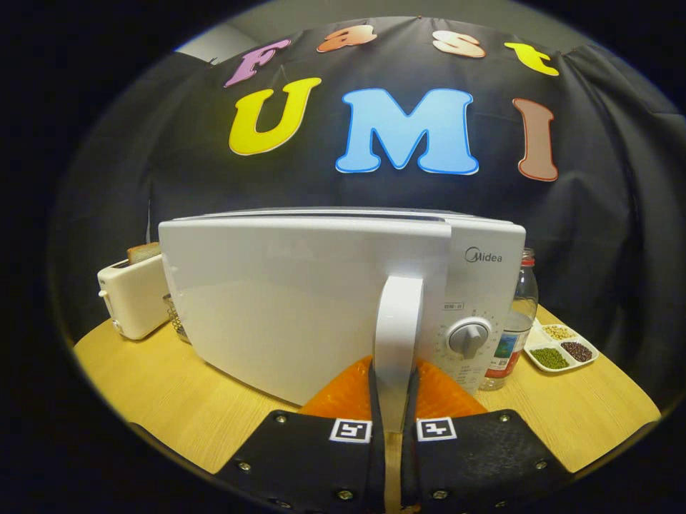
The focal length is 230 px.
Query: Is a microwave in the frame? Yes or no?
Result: yes
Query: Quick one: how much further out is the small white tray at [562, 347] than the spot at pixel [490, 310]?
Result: 8.4cm
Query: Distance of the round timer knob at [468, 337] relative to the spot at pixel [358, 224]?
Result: 14.0cm
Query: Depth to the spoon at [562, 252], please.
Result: no spoon in this image
